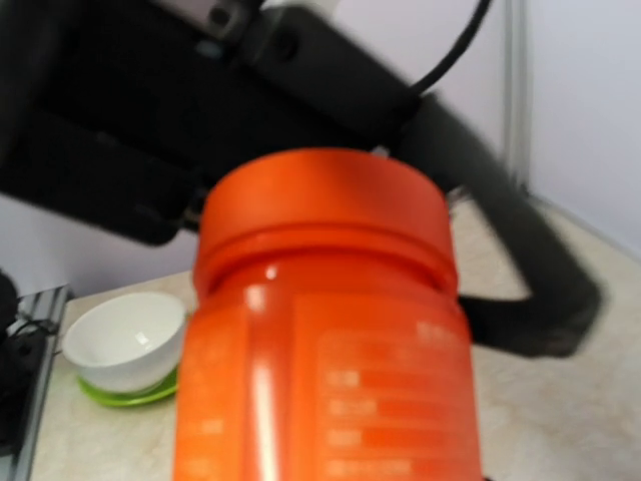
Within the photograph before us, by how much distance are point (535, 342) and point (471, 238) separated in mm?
615

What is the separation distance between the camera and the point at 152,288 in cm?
67.0

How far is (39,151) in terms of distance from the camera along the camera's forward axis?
0.307 feet

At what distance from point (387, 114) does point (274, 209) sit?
2.73 inches

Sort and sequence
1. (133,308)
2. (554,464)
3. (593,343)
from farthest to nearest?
(133,308)
(593,343)
(554,464)

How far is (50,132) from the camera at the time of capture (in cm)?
9.4

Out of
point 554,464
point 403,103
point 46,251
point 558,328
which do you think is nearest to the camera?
point 558,328

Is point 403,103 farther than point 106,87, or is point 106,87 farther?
point 403,103

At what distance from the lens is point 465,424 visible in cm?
7.0

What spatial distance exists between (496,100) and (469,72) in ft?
0.242

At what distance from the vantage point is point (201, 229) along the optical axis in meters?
0.089

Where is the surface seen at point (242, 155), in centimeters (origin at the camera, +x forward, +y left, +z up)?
(11.9, 1.7, 2.0)

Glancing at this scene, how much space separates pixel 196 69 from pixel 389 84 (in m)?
0.051

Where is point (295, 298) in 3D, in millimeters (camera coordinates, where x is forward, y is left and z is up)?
(68, 3, -8)

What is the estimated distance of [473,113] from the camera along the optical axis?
2.600 ft

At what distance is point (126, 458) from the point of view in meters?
0.409

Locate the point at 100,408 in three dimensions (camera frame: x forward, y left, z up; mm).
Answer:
(468, 212, -165)

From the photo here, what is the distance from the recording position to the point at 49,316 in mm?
639

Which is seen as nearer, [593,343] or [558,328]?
[558,328]

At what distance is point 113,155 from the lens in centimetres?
10.1

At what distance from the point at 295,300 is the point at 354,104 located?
0.241 ft
